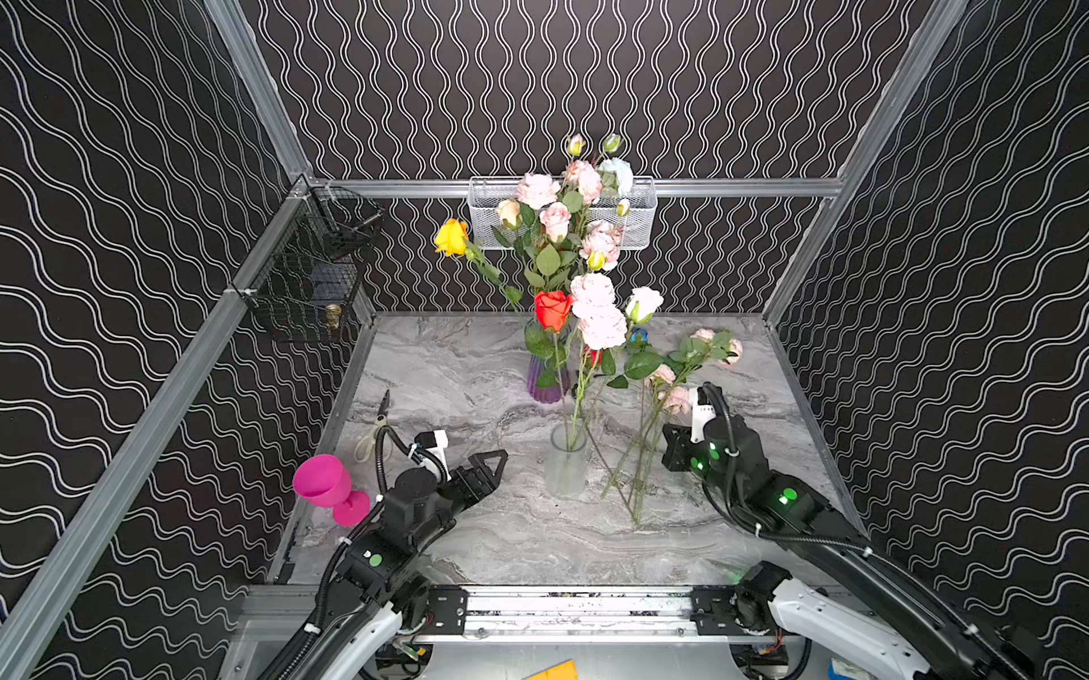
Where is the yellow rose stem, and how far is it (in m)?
(451, 234), 0.777 m
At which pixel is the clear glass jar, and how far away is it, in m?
(567, 455), 0.815 m
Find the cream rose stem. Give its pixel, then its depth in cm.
(509, 211), 81.0 cm
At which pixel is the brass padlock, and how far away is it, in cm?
(333, 310), 82.9 cm
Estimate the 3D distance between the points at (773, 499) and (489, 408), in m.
0.655
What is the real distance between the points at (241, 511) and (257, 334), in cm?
32.1
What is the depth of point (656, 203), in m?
0.869
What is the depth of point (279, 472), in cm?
86.7
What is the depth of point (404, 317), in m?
1.223
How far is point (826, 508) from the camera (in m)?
0.525
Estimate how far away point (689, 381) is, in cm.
107.6
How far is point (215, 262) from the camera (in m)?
0.691
